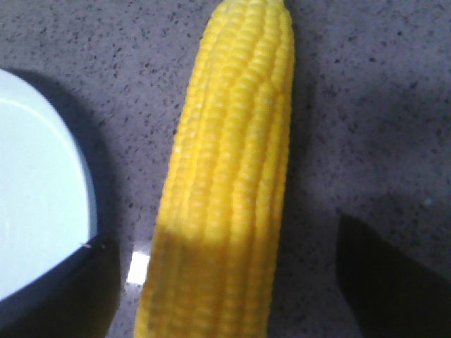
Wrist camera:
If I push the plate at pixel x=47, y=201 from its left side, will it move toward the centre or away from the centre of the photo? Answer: toward the centre
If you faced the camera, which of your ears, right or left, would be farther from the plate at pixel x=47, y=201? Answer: left
